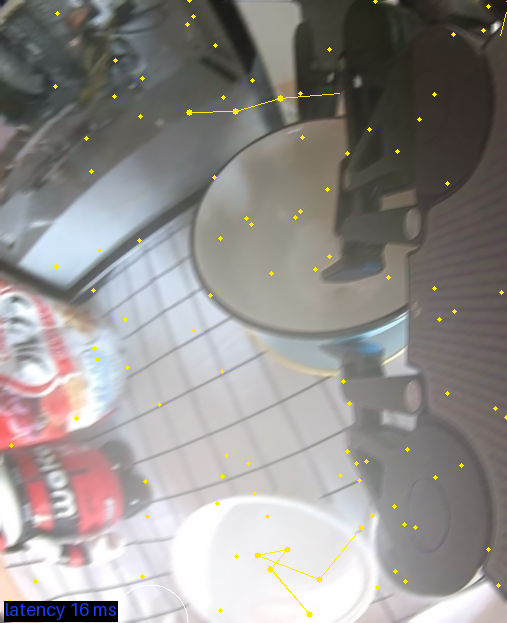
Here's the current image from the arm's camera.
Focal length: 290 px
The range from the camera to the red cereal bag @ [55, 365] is 21.3 cm.
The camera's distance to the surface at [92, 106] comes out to 17.9 cm.
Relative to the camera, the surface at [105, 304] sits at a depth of 35.6 cm.
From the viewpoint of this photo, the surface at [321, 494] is 21.3 cm away.
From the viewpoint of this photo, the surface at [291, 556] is 19.9 cm away.
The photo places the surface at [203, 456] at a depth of 25.6 cm.
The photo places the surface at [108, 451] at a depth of 26.4 cm.
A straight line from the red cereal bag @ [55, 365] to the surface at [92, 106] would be 23.4 cm long.
